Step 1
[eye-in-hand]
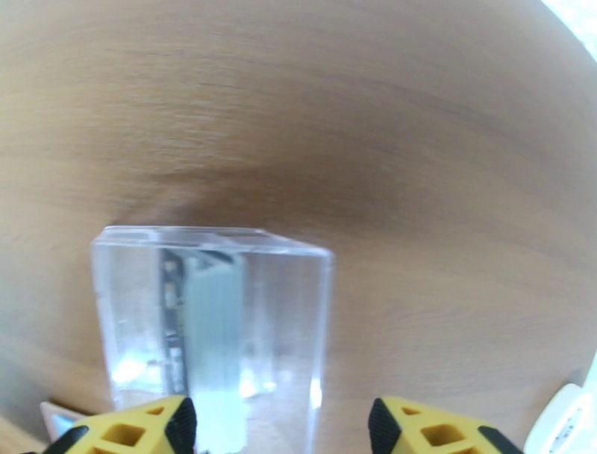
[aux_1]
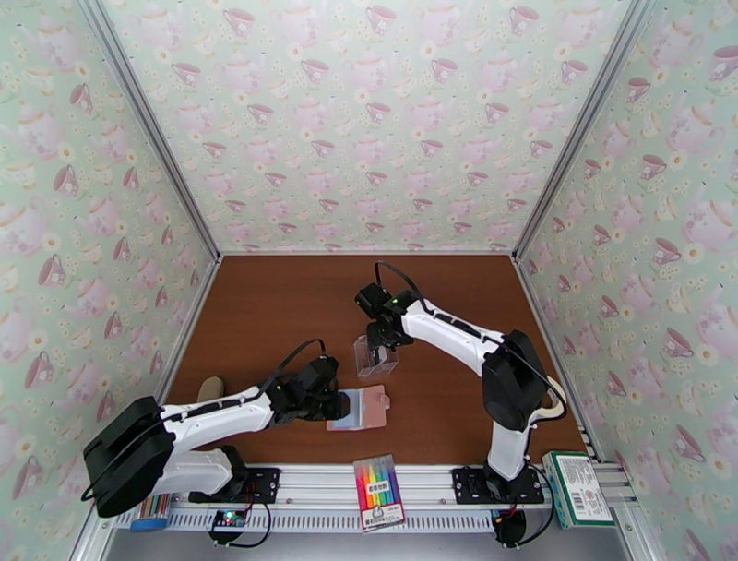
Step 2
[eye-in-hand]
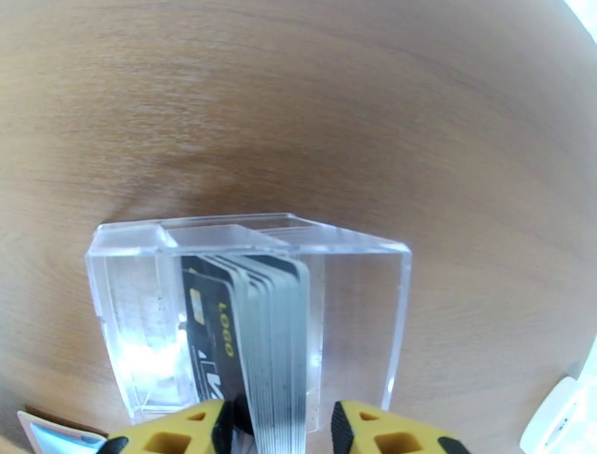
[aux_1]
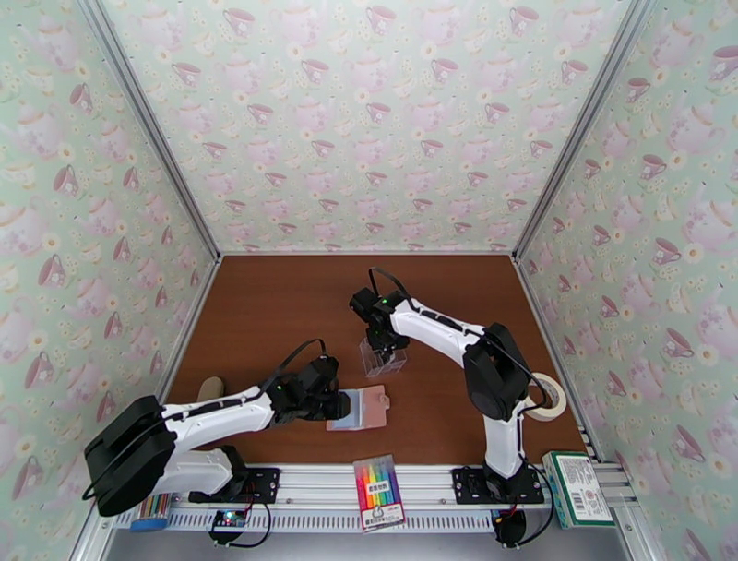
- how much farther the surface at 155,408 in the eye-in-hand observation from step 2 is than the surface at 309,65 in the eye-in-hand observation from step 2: 0.8 inches
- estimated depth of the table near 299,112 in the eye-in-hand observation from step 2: 5.1 inches
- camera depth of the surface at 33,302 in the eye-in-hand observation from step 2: 4.9 inches
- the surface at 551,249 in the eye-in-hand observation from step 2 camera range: 7.2 inches
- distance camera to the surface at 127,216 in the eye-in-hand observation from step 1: 6.3 inches
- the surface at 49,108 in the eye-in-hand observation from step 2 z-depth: 4.1 inches
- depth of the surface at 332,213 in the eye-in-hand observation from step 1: 6.8 inches
